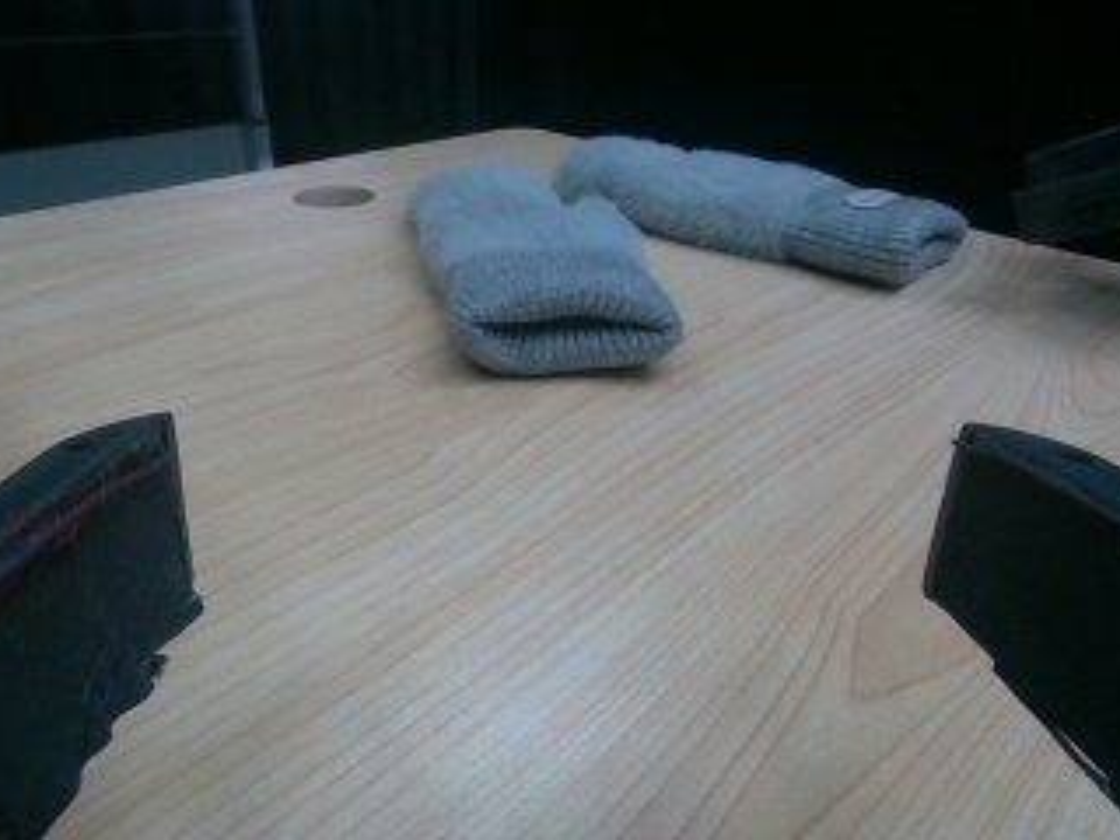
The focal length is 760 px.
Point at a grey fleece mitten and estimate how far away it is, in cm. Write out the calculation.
Location: (768, 211)
Edges: (557, 170), (956, 246)
Span in pixels = √((956 − 557)² + (246 − 170)²) = 406 px
True span ≈ 21.3 cm
Depth = focal length × true span / span in pixels = 760 × 21.3 / 406 = 39.9 cm
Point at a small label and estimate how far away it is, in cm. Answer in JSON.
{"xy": [866, 201], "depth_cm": 36.1}
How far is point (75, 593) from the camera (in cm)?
6.6
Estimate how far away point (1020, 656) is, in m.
0.078
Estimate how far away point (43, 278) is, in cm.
34.8
